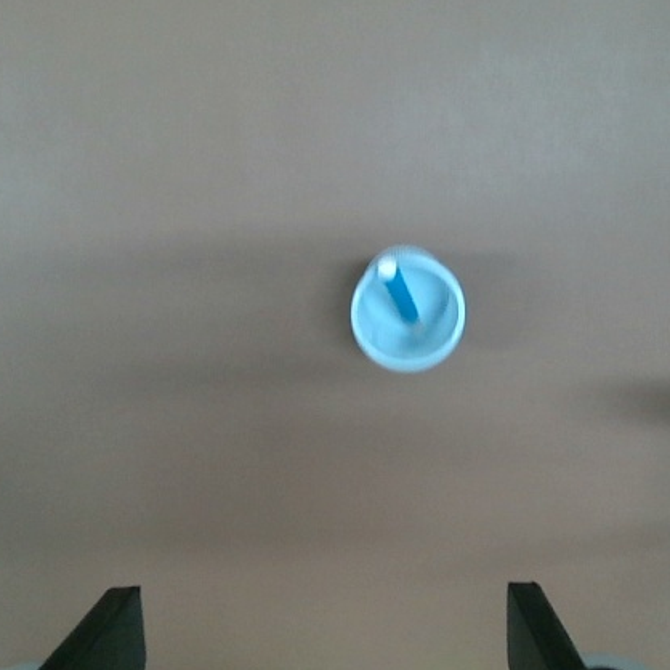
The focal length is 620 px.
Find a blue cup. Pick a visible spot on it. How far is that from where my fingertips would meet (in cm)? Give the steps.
Where the fingertips would meet: at (325, 597), depth: about 16.4 cm
Blue cup: at (399, 345), depth: about 54.9 cm
Forward = object depth - fingertip depth = 54.9 - 16.4 = 38.5 cm
Right of the fingertips: about 4.1 cm
Down from the fingertips: about -8.2 cm
Distance = sqrt(forward^2 + right^2 + down^2) = sqrt(38.5^2 + 4.1^2 + (-8.2)^2) = 39.6 cm
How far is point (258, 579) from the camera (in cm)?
68.8
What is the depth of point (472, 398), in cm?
60.9
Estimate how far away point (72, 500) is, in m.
0.677
